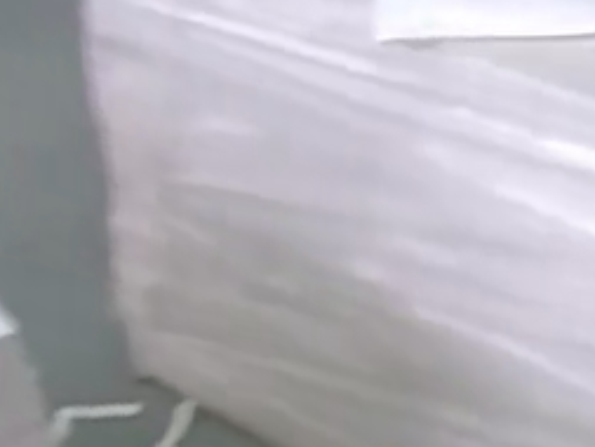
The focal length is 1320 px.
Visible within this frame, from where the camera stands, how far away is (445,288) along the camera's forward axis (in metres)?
1.638

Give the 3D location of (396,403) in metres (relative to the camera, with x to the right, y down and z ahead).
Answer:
(0.133, 0.245, 1.794)

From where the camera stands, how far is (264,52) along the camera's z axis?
63.64 inches

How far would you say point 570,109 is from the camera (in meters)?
1.363

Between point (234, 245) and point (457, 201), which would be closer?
point (457, 201)

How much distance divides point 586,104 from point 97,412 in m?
1.022

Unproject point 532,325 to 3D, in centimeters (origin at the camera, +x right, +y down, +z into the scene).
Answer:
(28.0, 12.2, 156.0)

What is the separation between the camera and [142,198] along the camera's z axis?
1.852 m

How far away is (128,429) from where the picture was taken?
2050mm

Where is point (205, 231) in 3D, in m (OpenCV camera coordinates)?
(-0.120, 0.012, 1.837)

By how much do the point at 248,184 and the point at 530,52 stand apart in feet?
1.576

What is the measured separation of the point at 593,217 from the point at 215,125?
0.542m

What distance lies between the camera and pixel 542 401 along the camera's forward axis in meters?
1.606

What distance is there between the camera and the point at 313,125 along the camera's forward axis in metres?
1.632

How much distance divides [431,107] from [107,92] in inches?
19.81

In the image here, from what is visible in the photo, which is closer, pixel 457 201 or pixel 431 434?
pixel 457 201

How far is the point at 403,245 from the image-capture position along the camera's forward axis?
1.654m

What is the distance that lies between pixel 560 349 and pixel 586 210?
217 millimetres

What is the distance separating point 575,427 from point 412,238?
0.307 metres

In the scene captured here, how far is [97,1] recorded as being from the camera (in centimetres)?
178.5
